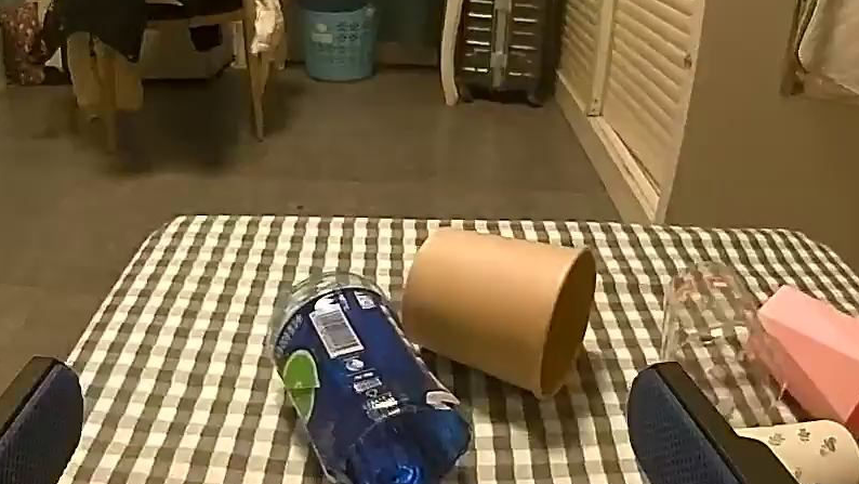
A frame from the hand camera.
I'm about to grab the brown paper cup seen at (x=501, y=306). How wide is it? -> roughly 7.2 cm
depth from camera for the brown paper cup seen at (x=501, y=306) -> roughly 32.9 cm
